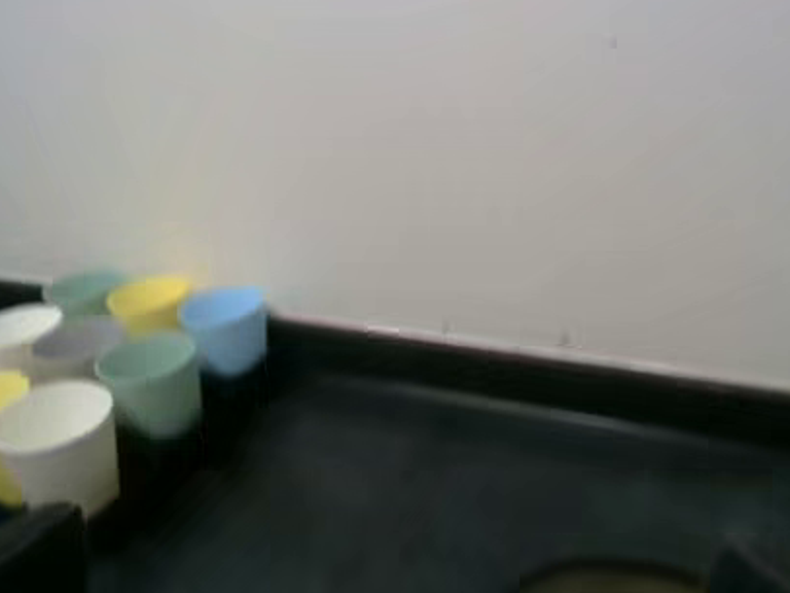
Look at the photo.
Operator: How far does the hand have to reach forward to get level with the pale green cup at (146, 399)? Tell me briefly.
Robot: It's 306 millimeters.
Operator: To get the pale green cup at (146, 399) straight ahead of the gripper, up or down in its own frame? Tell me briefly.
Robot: It's down in the gripper's frame.
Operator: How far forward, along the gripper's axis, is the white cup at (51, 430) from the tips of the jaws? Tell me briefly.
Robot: Approx. 274 millimeters.
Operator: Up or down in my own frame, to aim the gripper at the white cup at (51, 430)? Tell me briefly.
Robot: Shift down.
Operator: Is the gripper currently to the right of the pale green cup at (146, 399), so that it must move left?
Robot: Yes.
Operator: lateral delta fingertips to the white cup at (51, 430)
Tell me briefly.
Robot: Close to 243 millimeters to the left.
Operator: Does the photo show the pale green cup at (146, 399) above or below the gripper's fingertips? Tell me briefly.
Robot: The pale green cup at (146, 399) appears above the gripper's fingertips in the photo.
